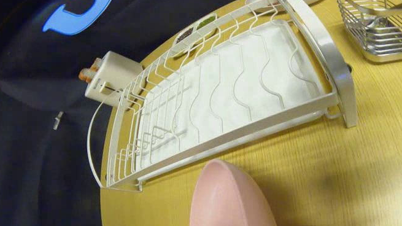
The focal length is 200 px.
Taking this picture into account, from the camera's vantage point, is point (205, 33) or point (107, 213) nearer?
point (205, 33)

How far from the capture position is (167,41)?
730 millimetres

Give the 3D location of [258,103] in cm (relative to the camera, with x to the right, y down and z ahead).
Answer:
(7.7, -1.7, 26.9)

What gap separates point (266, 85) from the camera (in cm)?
27.5

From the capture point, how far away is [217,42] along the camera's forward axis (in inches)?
17.53

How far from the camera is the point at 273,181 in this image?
0.208 m

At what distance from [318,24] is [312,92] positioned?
129mm

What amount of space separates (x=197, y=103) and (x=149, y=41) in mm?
582

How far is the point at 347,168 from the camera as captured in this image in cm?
15.3

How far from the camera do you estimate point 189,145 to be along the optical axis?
0.325 meters

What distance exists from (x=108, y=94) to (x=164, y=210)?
1.303 ft

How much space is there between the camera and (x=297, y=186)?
18.3 centimetres

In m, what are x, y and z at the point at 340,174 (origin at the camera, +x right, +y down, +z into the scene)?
(0.137, 0.066, 0.156)

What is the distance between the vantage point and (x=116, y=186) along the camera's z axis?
33.7 cm

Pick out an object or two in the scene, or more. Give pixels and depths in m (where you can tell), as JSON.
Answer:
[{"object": "white dish rack", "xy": [224, 94], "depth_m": 0.324}, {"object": "wire basket", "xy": [379, 23]}]

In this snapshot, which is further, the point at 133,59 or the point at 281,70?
the point at 133,59

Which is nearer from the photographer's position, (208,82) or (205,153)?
(205,153)

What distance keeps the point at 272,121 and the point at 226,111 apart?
0.423 ft
